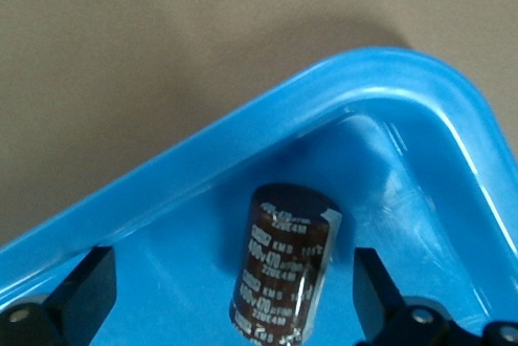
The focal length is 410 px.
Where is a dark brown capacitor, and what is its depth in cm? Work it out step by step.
Position in the image: (283, 281)
Endpoints: (243, 259), (325, 275)
Size in pixels = sqrt((325 - 243)^2 + (275 - 259)^2) = 84 px
Actual size: about 2.7 cm
Distance = focal length * actual size / size in pixels = 410 * 2.7 / 84 = 13.2 cm
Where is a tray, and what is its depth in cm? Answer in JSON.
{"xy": [235, 144], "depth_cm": 11.6}
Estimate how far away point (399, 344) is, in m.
0.092
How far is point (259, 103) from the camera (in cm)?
11.3
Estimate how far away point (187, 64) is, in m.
0.141
